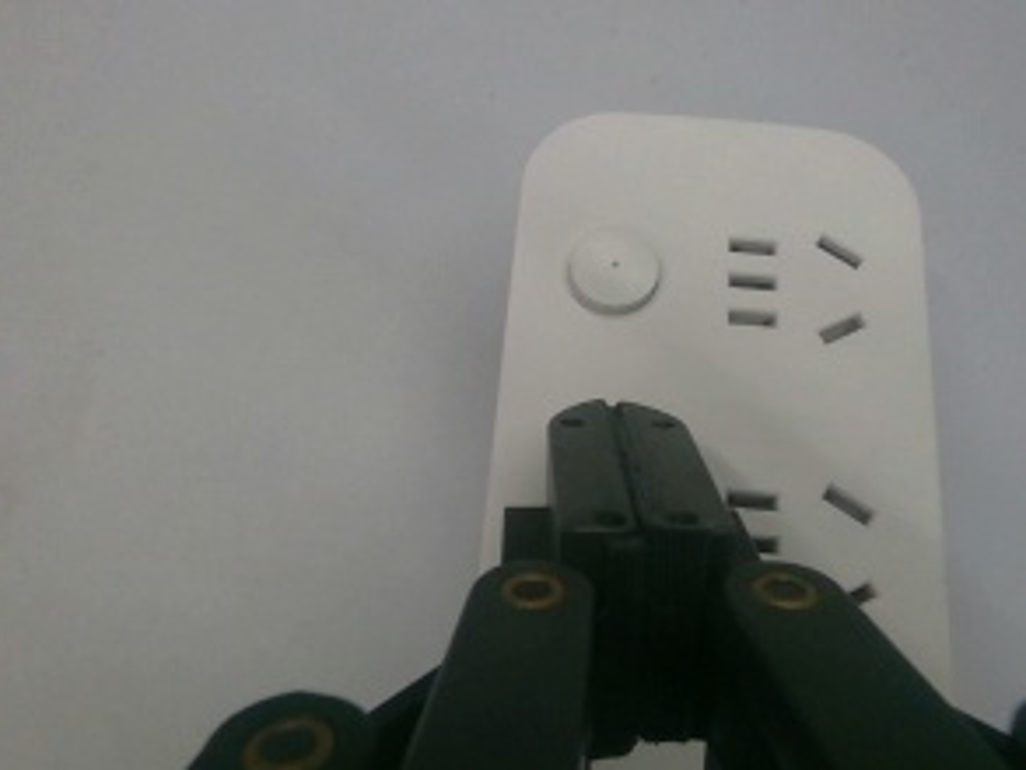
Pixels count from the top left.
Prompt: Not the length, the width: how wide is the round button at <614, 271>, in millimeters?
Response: about 14 millimeters

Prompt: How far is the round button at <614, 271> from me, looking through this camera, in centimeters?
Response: about 11.7 centimeters

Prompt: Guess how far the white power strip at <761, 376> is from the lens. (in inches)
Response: about 4.5 inches

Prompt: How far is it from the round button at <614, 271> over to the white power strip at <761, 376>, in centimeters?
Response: about 2.7 centimeters

